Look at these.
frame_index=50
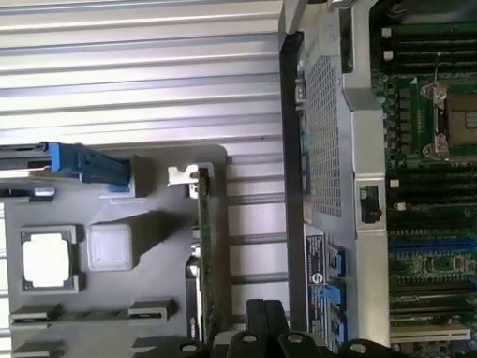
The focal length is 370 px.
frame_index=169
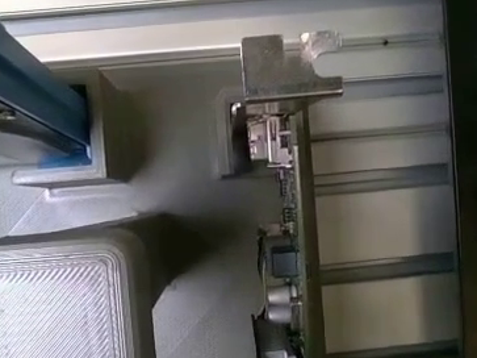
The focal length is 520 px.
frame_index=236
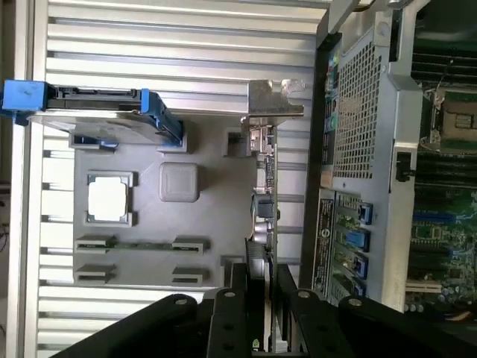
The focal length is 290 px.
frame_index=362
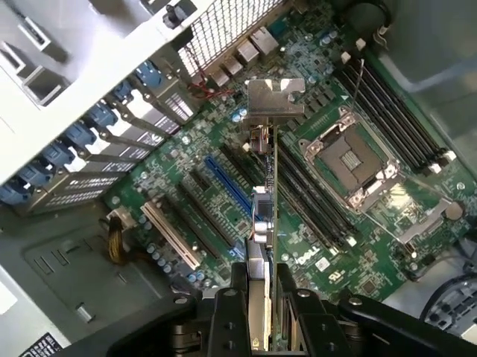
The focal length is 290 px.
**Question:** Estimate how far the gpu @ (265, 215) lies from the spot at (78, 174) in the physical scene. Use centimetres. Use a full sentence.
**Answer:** The 3D distance between the spot at (78, 174) and the gpu @ (265, 215) comes to 15.3 cm.

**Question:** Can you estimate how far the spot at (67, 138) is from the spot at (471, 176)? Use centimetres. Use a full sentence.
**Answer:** As the crow flies, the spot at (471, 176) to the spot at (67, 138) is 38.4 cm.

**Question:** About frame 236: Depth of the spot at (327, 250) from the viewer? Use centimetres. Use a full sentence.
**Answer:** From the lens, the spot at (327, 250) is about 34.8 cm away.

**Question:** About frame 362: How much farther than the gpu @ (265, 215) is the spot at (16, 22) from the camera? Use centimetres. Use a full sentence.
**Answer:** Along the optical axis, the spot at (16, 22) is offset behind the gpu @ (265, 215) by 15.9 cm.

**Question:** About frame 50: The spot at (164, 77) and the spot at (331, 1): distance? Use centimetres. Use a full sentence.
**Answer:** The estimated distance from the spot at (331, 1) to the spot at (164, 77) is 20.3 cm.

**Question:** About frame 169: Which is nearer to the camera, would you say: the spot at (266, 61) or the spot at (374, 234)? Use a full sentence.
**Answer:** In the comparison between the spot at (266, 61) and the spot at (374, 234), the closer to the camera is the spot at (266, 61).

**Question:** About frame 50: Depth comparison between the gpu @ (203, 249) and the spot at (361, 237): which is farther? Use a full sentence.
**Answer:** Of the gpu @ (203, 249) and the spot at (361, 237), the one with the larger depth is the gpu @ (203, 249).

